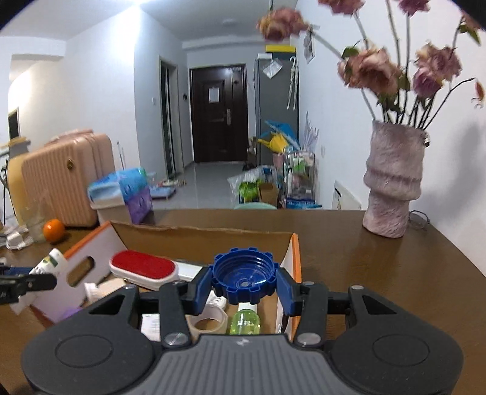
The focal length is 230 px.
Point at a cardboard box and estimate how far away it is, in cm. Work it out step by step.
Position in the image: (267, 190)
Edges: (258, 194), (278, 194)
Size in pixels = 278 - 258 = 20 px
Physical size ≈ 20.6 cm
Distance = focal length * physical size / size in pixels = 230 * 20.6 / 20 = 236.9 cm
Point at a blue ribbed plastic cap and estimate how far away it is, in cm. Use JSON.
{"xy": [243, 273], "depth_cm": 15.1}
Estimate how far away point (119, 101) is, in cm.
217.9
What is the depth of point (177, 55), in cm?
328.1
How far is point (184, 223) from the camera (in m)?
0.510
